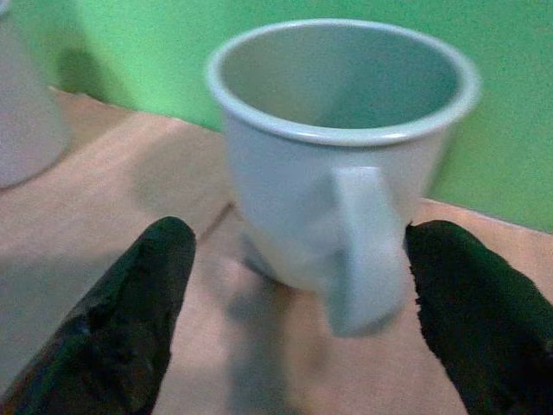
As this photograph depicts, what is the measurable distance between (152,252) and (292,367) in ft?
0.289

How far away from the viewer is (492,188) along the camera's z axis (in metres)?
0.187

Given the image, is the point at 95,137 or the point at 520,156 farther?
the point at 95,137

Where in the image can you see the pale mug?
(341, 165)

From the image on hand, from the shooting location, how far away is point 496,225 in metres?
0.189

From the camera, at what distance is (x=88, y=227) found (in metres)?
0.192

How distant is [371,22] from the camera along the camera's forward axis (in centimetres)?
14.8

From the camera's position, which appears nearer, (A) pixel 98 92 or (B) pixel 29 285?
(B) pixel 29 285

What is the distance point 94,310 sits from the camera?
0.200 feet

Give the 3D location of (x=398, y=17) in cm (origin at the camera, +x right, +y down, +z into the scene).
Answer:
(5.2, -7.9, 14.8)

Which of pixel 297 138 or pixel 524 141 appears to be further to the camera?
pixel 524 141

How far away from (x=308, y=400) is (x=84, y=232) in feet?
0.469

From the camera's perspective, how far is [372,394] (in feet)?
0.423

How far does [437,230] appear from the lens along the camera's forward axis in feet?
0.294

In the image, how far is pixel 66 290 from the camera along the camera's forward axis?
0.165 meters

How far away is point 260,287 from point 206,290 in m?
0.025

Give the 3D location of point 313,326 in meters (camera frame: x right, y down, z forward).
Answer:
(0.016, 0.051, 0.147)
